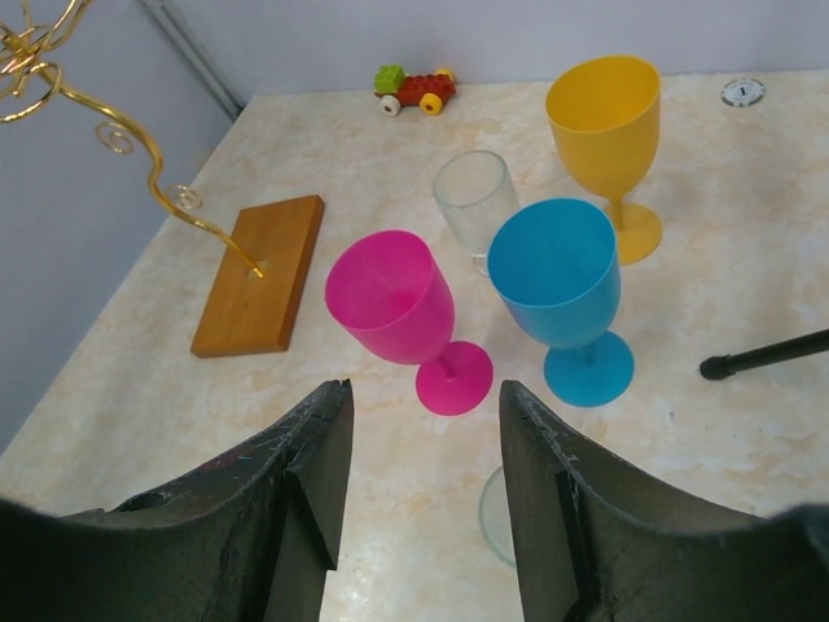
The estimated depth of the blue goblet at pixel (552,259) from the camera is 39.8 cm.
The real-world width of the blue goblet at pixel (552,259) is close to 7.0 cm.
